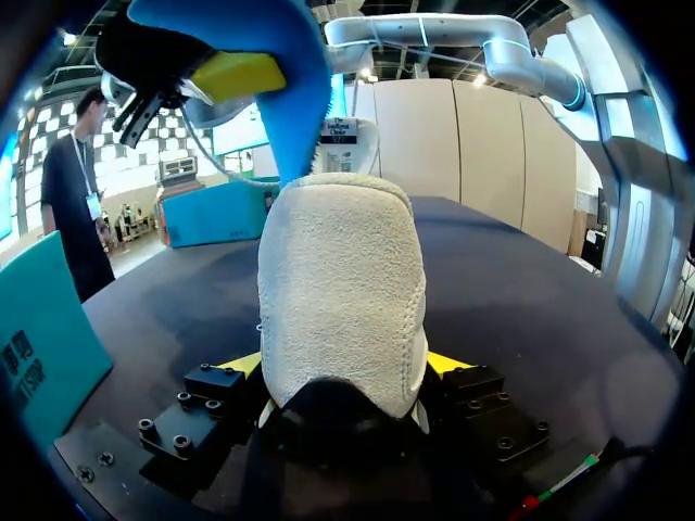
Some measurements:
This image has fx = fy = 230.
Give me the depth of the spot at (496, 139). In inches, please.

65.6 inches from the camera.

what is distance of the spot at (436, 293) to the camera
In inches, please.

Its depth is about 9.1 inches.

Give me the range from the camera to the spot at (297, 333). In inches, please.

Its depth is about 3.0 inches.

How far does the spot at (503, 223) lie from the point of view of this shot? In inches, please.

Depth: 20.1 inches.

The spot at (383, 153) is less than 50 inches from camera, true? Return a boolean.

False

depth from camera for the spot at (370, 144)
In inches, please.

Roughly 7.0 inches from the viewpoint.

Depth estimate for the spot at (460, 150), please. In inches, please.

71.6 inches, roughly.

